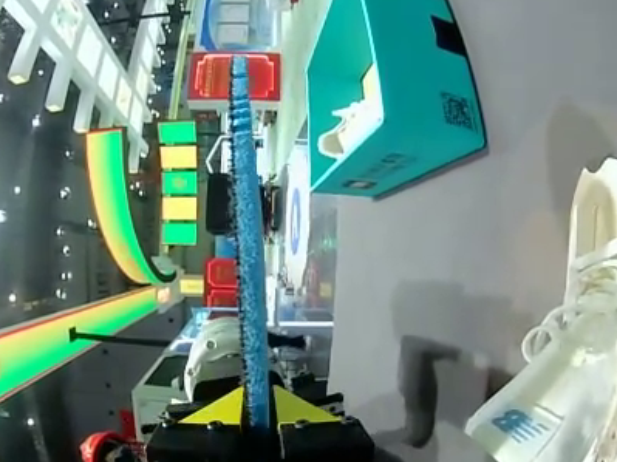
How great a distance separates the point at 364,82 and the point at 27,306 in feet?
22.547

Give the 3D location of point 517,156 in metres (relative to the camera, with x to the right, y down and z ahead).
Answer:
(0.223, -0.084, 0.291)

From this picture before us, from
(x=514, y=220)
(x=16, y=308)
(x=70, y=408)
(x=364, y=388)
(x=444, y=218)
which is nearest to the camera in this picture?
(x=514, y=220)

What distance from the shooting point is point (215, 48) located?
21.856 feet

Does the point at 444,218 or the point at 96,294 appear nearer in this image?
the point at 444,218

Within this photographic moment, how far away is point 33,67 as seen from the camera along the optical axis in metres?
4.015

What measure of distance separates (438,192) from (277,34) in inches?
298.20

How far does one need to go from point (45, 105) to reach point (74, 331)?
198.04 inches

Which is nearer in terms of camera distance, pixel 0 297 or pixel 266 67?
pixel 0 297

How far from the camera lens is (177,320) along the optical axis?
24.879 ft

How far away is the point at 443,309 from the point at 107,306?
8.111 metres

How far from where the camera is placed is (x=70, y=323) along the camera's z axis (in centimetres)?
562.5

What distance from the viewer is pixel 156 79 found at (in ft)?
24.372

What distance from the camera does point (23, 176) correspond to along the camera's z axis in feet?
14.243

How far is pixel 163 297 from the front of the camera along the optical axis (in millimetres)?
7538

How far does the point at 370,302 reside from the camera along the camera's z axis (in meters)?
0.676

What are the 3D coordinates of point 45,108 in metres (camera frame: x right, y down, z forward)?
(-5.064, -2.698, 4.681)

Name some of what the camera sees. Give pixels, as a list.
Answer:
- insole (249, 269)
- shoe (583, 380)
